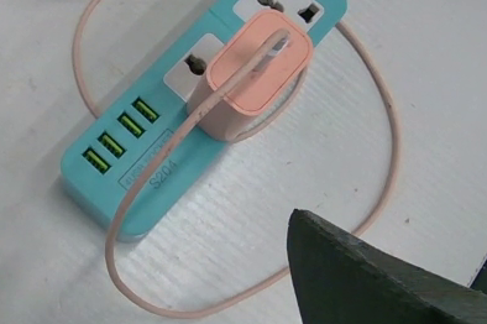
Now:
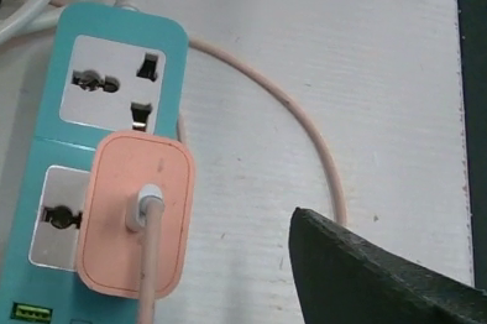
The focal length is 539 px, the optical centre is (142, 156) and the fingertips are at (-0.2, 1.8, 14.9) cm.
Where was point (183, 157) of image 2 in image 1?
[307, 47]
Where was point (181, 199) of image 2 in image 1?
[291, 69]
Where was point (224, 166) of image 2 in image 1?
[316, 120]
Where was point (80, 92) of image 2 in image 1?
[254, 1]
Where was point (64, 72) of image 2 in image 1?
out of view
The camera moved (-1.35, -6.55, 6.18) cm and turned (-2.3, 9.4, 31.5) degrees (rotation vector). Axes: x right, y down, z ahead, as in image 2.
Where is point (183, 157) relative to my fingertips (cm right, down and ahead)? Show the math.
Match in image 1: (307, 47)
Lens distortion: small
Corrected for the turn = (307, 47) rotated by (2.3, -9.4, -31.5) degrees = (135, -18)
Disparity in y = -18 - 157 = -175 px
Pixels from centre = -18 - 156 = -174 px
Depth = (focal length * move down - pixels from centre * move ahead) / disparity = (539 * (-6.55) - (-174) * 6.18) / (-175) = (-3530.45 - (-1075.32)) / (-175) = -2455.13 / (-175) = 14.0 cm
Right of the camera = (x - centre x) * depth / focal length = (183 - 142) * 14.0 / 539 = 1.1 cm
Down from the camera = (y - centre y) * depth / focal length = (157 - 156) * 14.0 / 539 = 0.0 cm
From the fingertips = (right, down, depth) - fingertips = (1.1, 0.0, 14.0) - (-0.2, 1.8, 14.9) = (1.3, -1.8, -0.9) cm
Between the fingers? no
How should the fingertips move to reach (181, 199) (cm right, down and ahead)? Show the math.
Match in image 1: (291, 69)
Lens distortion: small
Corrected for the turn = (291, 69) rotated by (2.3, -9.4, -31.5) degrees = (133, 9)
Disparity in y = 9 - 199 = -190 px
Pixels from centre = 9 - 156 = -147 px
Depth = (focal length * move down - pixels from centre * move ahead) / disparity = (539 * (-6.55) - (-147) * 6.18) / (-190) = (-3530.45 - (-908.46)) / (-190) = -2621.99 / (-190) = 13.8 cm
Right of the camera = (x - centre x) * depth / focal length = (181 - 142) * 13.8 / 539 = 1.0 cm
Down from the camera = (y - centre y) * depth / focal length = (199 - 156) * 13.8 / 539 = 1.1 cm
From the fingertips = (right, down, depth) - fingertips = (1.0, 1.1, 13.8) - (-0.2, 1.8, 14.9) = (1.2, -0.7, -1.1) cm
Between the fingers? maybe
